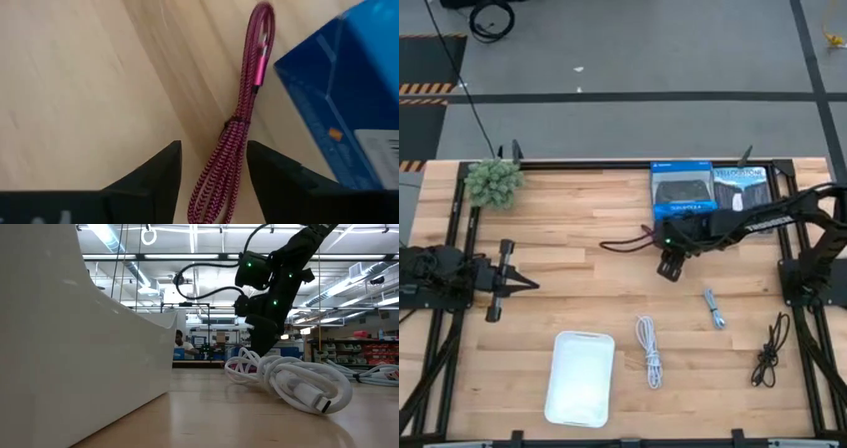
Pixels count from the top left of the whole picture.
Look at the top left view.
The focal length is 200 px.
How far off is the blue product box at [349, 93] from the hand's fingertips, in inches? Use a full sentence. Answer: The blue product box at [349, 93] lies roughly 2.9 inches from the fingertips.
